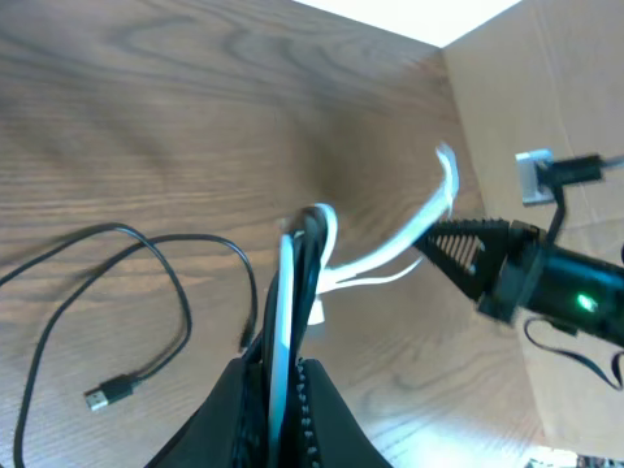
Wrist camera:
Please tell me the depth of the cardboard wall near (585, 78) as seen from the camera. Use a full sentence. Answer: From the lens, the cardboard wall near (585, 78) is about 29 inches away.
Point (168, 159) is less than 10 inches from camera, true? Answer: No
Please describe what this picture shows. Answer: A black gripper in the foreground and another black robotic device at the right hold a pale, strip-like object above a wood-grain surface on which black cables lie.
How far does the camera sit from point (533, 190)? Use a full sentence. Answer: The distance between the camera and point (533, 190) comes out to 13 inches.
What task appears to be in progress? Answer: Handling a flexible white strip or cable
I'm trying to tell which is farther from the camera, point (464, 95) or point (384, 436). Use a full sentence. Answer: Of the two, point (464, 95) and point (384, 436), the farther is point (464, 95).
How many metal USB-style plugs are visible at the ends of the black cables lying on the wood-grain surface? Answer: There is one such plug visible.
